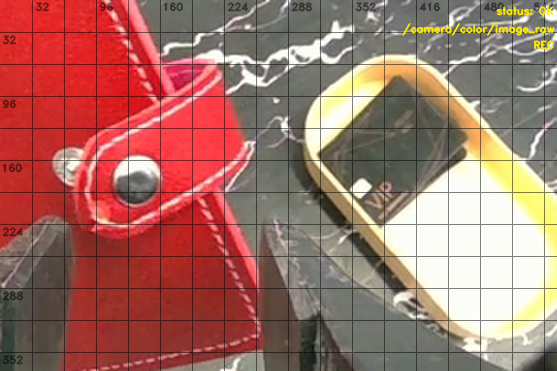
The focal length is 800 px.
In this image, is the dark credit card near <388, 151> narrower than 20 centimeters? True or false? true
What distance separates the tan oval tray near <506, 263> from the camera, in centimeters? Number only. 51
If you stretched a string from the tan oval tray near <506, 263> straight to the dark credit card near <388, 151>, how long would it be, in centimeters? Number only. 10
